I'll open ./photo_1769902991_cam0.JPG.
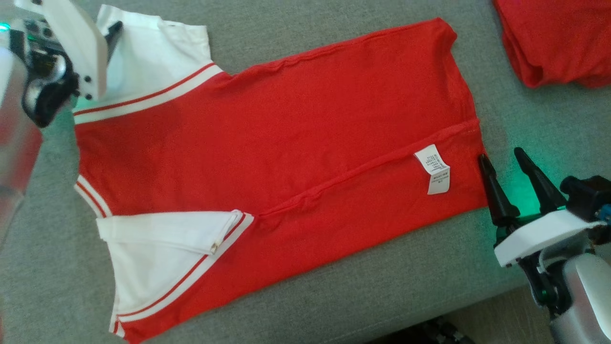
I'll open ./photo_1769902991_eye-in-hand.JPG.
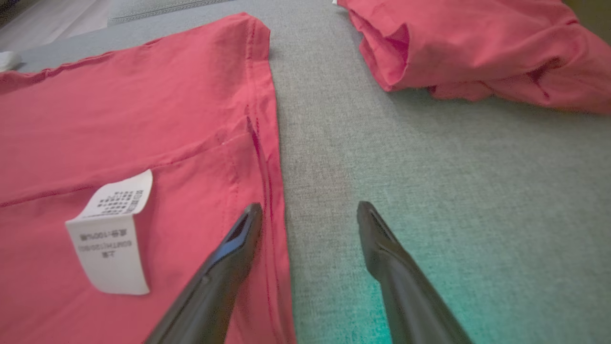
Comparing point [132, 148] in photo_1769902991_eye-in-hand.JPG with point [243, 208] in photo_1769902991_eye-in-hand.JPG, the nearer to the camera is point [243, 208] in photo_1769902991_eye-in-hand.JPG.
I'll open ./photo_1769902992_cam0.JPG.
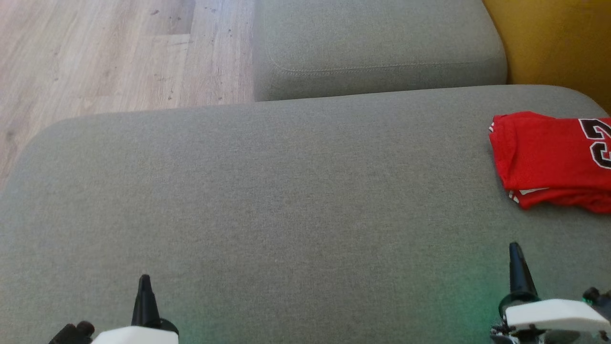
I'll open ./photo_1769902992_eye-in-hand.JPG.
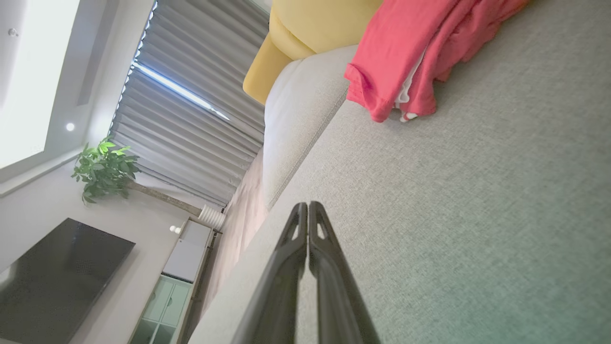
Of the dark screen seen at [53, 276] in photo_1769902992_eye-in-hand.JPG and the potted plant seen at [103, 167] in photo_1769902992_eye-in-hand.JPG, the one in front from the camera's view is the dark screen.
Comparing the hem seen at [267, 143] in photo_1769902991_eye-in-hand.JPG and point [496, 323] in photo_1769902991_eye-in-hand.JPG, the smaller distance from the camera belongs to point [496, 323] in photo_1769902991_eye-in-hand.JPG.
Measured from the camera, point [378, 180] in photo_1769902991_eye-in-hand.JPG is 12 cm away.
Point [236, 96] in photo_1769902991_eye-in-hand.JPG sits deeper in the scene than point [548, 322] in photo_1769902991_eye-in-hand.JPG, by 6 cm.
